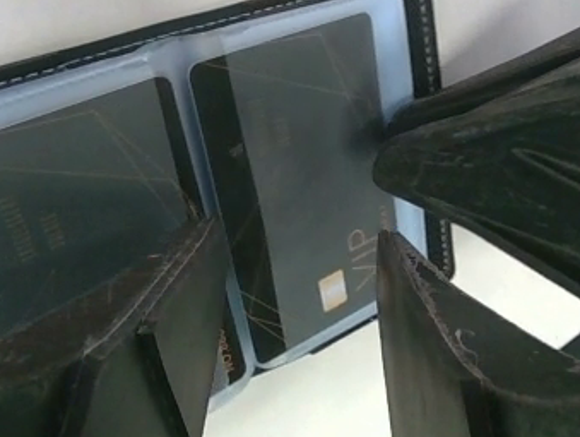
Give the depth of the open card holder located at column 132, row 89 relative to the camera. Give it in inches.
Approximately 5.5 in.
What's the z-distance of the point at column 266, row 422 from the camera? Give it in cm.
The camera is 21.0 cm from the point at column 266, row 422.
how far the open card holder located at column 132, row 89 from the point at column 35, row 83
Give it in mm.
Around 19 mm.
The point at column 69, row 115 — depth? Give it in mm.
Depth: 135 mm.
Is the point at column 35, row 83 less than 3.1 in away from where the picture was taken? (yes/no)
No.
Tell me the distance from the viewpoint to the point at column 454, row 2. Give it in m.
About 0.186 m from the camera.
